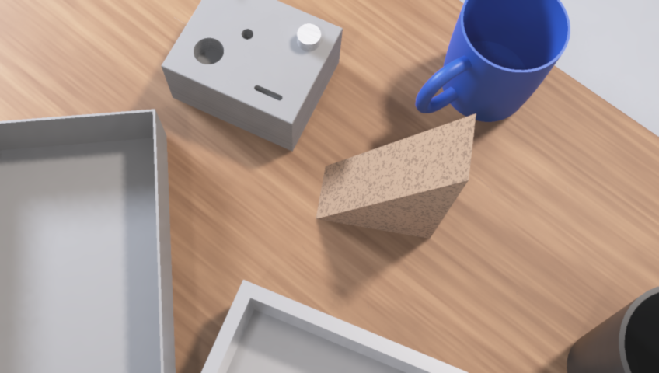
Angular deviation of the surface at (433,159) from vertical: 33°
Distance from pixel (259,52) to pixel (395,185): 13.8 cm
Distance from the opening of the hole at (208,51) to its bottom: 1.7 cm
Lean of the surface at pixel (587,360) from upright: 6°
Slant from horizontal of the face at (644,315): 84°
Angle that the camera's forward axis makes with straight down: 19°
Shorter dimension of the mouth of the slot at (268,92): 0.4 cm
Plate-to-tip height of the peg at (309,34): 0.9 cm
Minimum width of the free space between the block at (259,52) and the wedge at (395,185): 2.6 cm
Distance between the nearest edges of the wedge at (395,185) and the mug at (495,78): 3.8 cm
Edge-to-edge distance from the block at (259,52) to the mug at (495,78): 6.7 cm
